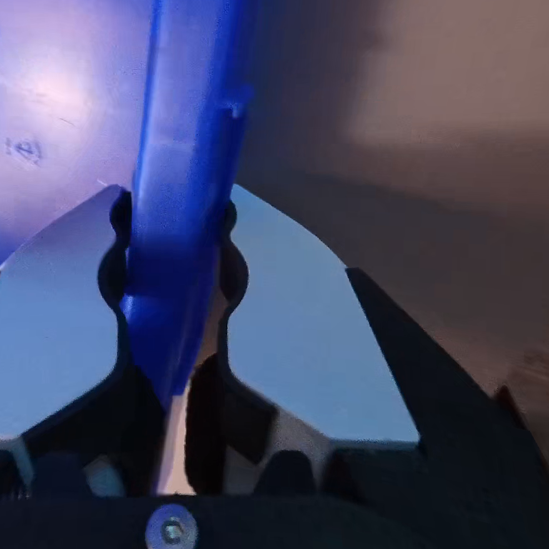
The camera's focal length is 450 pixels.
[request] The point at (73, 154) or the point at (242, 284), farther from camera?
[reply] The point at (73, 154), I'd say.
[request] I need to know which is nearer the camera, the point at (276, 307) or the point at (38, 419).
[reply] the point at (38, 419)
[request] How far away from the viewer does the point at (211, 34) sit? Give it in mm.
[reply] It's roughly 78 mm from the lens.
